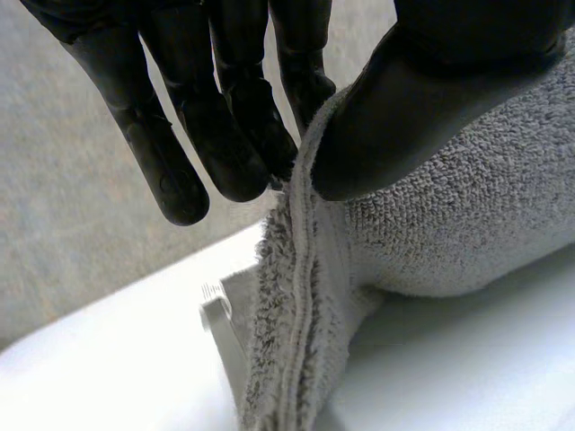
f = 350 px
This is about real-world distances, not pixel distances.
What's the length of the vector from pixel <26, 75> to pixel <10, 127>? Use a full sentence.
The estimated distance from pixel <10, 127> to pixel <26, 75> is 3.0 in.

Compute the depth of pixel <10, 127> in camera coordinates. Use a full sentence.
From where the picture was taken, pixel <10, 127> is about 19.5 in away.

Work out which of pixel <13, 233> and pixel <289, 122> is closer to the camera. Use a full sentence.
Looking at pixel <13, 233> and pixel <289, 122>, the camera sits closer to pixel <13, 233>.

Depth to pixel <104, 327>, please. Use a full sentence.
In camera coordinates, pixel <104, 327> has a depth of 18.8 in.

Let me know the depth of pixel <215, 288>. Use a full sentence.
The range from the camera to pixel <215, 288> is 18.8 in.

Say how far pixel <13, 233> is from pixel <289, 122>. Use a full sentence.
Pixel <13, 233> and pixel <289, 122> are 18.8 in apart.

